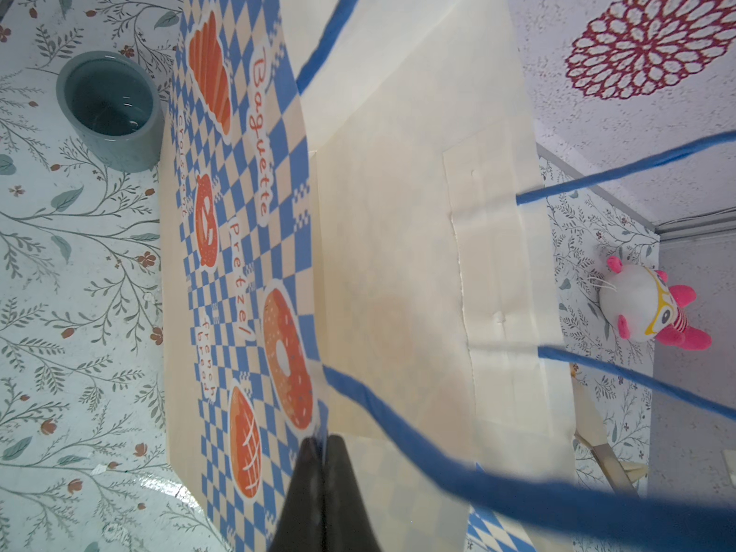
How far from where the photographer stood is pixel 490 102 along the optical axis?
18.0 centimetres

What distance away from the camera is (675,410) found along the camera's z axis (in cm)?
72.5

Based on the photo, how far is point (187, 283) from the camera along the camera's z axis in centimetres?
19.8

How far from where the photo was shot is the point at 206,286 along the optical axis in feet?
0.53

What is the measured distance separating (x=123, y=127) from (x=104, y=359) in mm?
229

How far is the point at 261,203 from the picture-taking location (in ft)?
0.34

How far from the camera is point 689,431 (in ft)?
2.29

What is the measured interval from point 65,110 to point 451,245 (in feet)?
1.06

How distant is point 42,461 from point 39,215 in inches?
8.57

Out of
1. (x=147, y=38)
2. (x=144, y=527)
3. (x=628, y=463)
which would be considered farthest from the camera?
(x=628, y=463)

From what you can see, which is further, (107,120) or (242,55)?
(107,120)

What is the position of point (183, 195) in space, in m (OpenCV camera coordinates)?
(-0.121, -0.049, 0.192)

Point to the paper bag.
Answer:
(389, 289)

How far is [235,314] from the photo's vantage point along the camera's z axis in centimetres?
13.5

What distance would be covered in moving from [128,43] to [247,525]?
44.9 centimetres

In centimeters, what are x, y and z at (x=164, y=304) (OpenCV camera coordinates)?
(-20.3, 2.6, 28.8)

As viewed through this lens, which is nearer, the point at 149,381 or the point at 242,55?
the point at 242,55

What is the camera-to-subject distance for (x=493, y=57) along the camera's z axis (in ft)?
0.57
